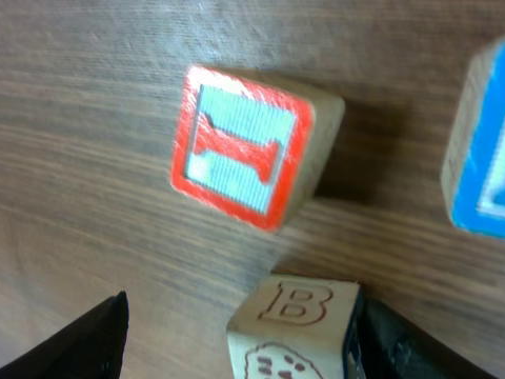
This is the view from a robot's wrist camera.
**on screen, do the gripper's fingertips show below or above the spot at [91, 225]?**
below

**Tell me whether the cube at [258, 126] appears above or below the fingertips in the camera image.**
above

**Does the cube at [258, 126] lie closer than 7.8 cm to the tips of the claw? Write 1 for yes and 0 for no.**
1

